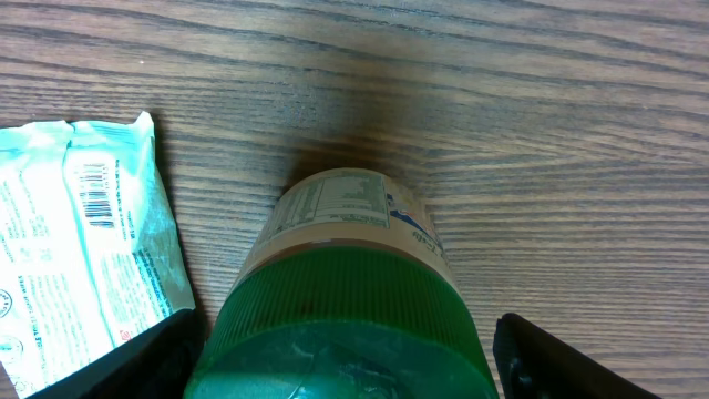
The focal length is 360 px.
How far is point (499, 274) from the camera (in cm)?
15.4
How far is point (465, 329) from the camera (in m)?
0.072
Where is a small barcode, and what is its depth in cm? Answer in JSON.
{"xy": [94, 172], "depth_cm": 12.4}
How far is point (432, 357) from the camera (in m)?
0.061
